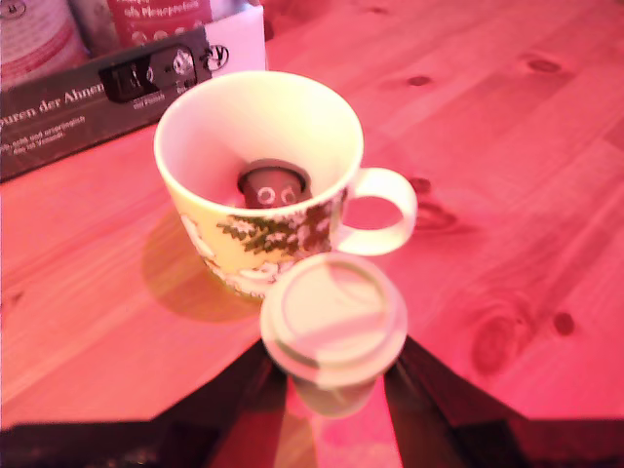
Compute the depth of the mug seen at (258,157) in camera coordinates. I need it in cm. 23.1 cm
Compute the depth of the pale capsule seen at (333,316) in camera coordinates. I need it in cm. 10.8 cm
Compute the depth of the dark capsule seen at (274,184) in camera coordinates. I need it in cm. 22.1 cm
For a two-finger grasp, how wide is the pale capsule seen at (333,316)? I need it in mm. 35 mm
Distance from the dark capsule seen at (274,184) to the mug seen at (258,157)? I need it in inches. 0.8 in
